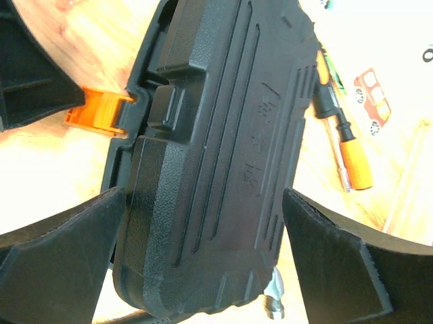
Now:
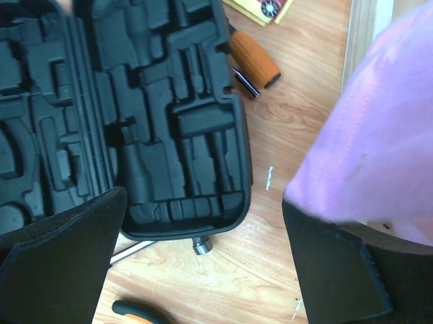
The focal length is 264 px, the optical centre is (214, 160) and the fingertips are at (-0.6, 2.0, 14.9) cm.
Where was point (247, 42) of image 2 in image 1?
[359, 153]
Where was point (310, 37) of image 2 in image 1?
[386, 160]
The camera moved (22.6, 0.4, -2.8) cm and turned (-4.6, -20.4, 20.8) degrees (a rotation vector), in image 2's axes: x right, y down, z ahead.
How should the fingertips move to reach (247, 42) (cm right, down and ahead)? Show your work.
Match in image 1: (359, 153)
Lens distortion: small
Without the rotation = (359, 153) rotated by (4.6, 20.4, -20.8) degrees = (498, 36)
Parallax in x = 498 − 247 = 251 px
Pixels from centre = 498 − 214 = 284 px
Depth = (focal length × move right − pixels from centre × move ahead) ÷ parallax = (264 × 22.6 − 284 × (-2.8)) ÷ 251 = (5966.4 − (-795.2)) ÷ 251 = 6761.6 ÷ 251 = 26.9 cm
Right of the camera = (x − centre x) × depth ÷ focal length = (247 − 214) × 26.9 ÷ 264 = 3.4 cm
Down from the camera = (y − centre y) × depth ÷ focal length = (42 − 160) × 26.9 ÷ 264 = -12.0 cm
From the fingertips = (right, down, depth) − fingertips = (3.4, -12.0, 26.9) − (-0.6, 2.0, 14.9) = (4.0, -14.0, 12.0) cm
Is that point where the fingertips would close? no
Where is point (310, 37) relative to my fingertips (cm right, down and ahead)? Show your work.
Match in image 1: (386, 160)
Lens distortion: small
Without the rotation = (386, 160) rotated by (4.6, 20.4, -20.8) degrees = (550, 26)
Parallax in x = 550 − 310 = 240 px
Pixels from centre = 550 − 214 = 336 px
Depth = (focal length × move right − pixels from centre × move ahead) ÷ parallax = (264 × 22.6 − 336 × (-2.8)) ÷ 240 = (5966.4 − (-940.8)) ÷ 240 = 6907.2 ÷ 240 = 28.8 cm
Right of the camera ≈ 10.6 cm
Down from the camera ≈ -13.6 cm
From the fingertips = (right, down, depth) − fingertips = (10.6, -13.6, 28.8) − (-0.6, 2.0, 14.9) = (11.2, -15.6, 13.9) cm
Is that point where the fingertips would close? no
